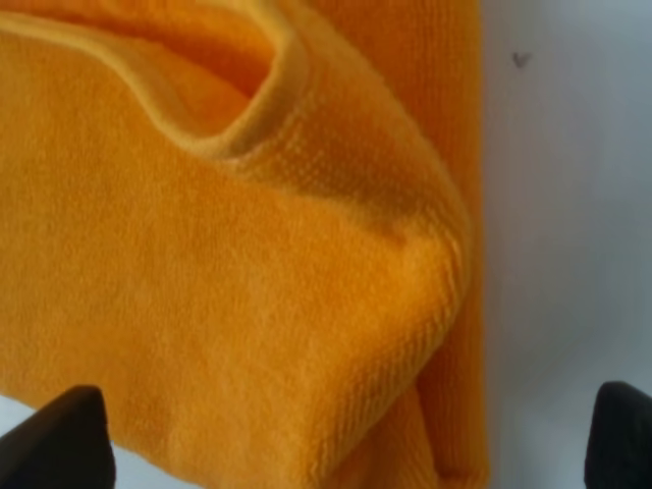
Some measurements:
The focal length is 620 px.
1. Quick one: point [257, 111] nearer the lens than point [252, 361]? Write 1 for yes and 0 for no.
1
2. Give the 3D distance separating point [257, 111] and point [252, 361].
I get 8.5 cm.
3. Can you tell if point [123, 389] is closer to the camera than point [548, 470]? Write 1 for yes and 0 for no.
0
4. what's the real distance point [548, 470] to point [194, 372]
Roughly 9.9 cm in a straight line.
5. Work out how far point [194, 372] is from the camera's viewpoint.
It's about 18.2 cm away.
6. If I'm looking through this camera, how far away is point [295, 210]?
15.3 cm.
